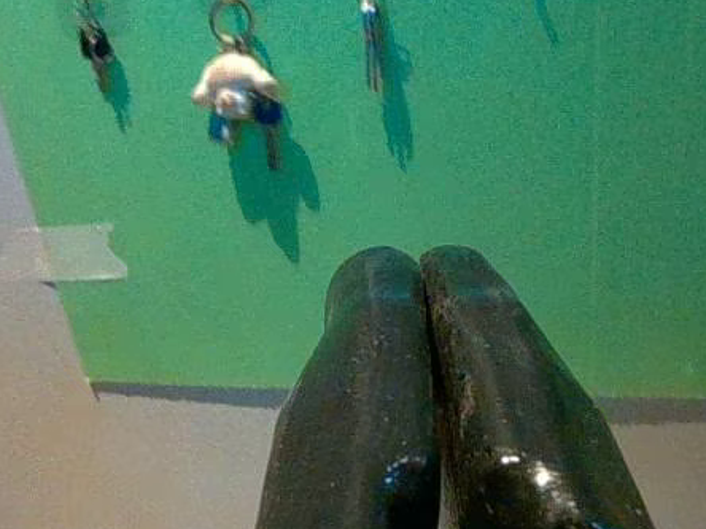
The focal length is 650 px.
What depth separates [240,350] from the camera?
0.451 m

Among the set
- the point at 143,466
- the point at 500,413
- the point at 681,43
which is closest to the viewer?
the point at 500,413

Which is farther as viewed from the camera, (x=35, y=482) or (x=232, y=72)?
(x=35, y=482)

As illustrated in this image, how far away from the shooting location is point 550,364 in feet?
0.225

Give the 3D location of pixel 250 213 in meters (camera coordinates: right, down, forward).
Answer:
(-0.063, -0.032, 0.401)

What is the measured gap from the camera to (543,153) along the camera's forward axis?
13.59 inches

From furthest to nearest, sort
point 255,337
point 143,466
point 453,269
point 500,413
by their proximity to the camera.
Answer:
point 143,466 > point 255,337 > point 453,269 > point 500,413

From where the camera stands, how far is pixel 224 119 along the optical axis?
1.220 feet

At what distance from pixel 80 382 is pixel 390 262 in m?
0.477

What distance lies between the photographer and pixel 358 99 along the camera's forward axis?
1.162 ft

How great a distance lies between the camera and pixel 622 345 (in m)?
0.384

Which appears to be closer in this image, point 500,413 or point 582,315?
point 500,413

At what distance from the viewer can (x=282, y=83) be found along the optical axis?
1.180ft

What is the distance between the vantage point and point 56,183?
16.94 inches

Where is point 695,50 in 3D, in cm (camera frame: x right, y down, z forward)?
(16.9, -10.6, 30.9)

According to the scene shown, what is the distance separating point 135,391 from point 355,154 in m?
0.261

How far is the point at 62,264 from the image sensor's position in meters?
0.459

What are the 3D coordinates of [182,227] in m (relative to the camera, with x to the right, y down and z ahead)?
(-0.110, -0.024, 0.417)

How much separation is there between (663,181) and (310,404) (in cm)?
32.7

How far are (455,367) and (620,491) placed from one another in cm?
1.9

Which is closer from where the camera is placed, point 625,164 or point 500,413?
point 500,413

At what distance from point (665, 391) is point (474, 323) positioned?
1.226ft

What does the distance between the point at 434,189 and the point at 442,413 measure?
0.306 m
